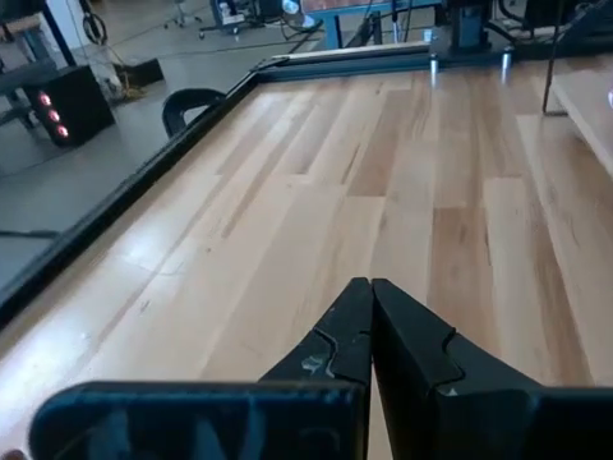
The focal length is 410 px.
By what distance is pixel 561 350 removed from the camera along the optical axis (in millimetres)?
228

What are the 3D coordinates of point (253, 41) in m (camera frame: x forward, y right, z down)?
(5.278, -0.662, -2.378)

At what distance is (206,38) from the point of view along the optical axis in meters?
5.56

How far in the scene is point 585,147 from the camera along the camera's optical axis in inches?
15.34

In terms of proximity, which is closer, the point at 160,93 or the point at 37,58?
the point at 37,58

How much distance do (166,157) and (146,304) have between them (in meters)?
0.25

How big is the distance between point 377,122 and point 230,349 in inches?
14.32

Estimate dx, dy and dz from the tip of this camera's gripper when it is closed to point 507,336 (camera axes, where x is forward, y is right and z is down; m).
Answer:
(0.135, 0.106, 0.045)

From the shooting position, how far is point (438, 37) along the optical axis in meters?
0.70

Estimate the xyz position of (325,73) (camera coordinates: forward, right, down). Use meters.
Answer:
(0.733, 0.034, -0.277)

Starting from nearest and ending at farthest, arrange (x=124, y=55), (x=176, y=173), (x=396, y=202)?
(x=396, y=202) → (x=176, y=173) → (x=124, y=55)

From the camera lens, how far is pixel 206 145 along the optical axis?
22.72 inches

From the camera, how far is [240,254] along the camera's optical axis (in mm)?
359

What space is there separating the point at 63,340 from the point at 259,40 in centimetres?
555.6

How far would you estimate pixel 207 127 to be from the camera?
2.031 ft

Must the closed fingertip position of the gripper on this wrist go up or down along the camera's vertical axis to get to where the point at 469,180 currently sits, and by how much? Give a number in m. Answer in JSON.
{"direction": "up", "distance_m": 0.067}

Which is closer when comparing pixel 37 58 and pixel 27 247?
pixel 27 247

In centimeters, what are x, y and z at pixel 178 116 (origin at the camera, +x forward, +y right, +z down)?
(65.1, -19.7, -17.4)

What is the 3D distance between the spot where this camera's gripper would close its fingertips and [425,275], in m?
0.20

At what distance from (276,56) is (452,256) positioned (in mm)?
649

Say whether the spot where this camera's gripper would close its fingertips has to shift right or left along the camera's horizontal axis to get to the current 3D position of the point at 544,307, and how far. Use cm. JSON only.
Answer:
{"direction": "right", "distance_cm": 13.6}

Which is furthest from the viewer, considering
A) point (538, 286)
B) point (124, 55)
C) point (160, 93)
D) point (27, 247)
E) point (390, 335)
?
point (124, 55)

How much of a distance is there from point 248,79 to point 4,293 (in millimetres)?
526

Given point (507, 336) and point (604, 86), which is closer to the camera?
point (507, 336)

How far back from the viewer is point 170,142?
559mm

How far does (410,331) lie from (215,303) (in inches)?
10.33

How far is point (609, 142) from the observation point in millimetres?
309
